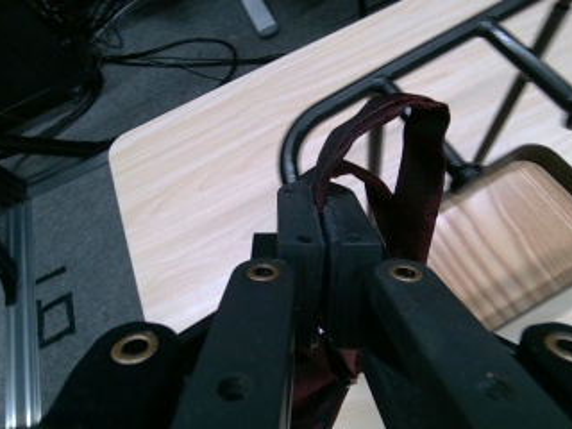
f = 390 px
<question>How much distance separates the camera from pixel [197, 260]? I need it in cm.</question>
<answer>34.2</answer>
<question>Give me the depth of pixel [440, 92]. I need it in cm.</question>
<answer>36.2</answer>
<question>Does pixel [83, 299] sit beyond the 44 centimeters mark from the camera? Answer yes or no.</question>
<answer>Yes</answer>
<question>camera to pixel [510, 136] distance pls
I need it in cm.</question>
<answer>32.7</answer>
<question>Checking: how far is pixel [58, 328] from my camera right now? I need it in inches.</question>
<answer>41.3</answer>
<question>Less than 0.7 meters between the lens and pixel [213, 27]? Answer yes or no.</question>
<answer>No</answer>
